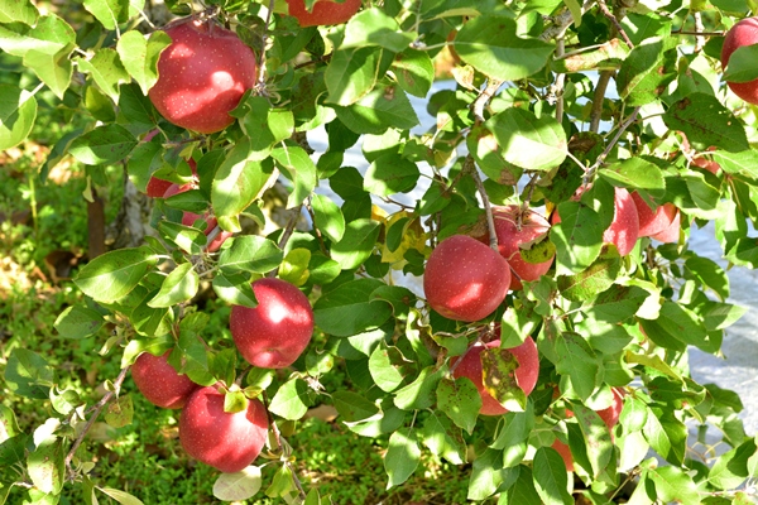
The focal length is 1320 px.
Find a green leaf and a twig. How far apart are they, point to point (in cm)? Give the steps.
Green leaf: pixel (500, 48), depth ≈ 95.8 cm
Twig: pixel (95, 417), depth ≈ 120.0 cm
Difference across the image ≈ 45.8 cm
Depth difference = 120.0 - 95.8 = 24.2 cm
Total distance = √(difference across the image² + depth difference²) = √(45.8² + 24.2²) = 51.8 cm
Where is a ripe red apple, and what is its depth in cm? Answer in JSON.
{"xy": [202, 76], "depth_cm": 102.8}
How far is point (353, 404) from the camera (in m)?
1.32
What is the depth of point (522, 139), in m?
1.08
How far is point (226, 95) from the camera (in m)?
1.04
